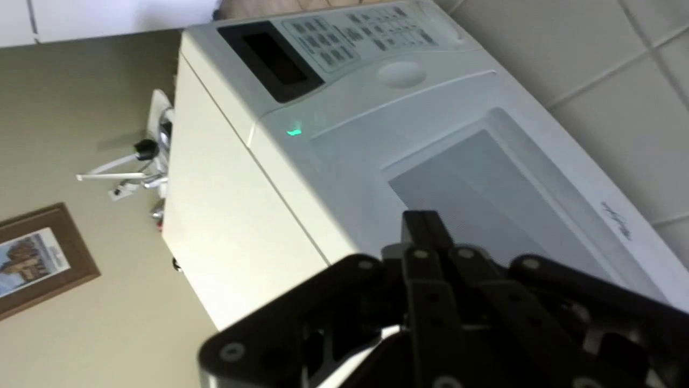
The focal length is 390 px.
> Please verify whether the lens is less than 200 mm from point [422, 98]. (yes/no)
no
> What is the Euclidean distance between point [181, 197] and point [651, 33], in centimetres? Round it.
47 cm
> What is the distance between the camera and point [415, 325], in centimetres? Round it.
9 cm
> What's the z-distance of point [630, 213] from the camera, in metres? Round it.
0.39 m
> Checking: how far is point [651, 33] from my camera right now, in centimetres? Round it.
34 cm
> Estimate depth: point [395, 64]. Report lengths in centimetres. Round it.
36 cm
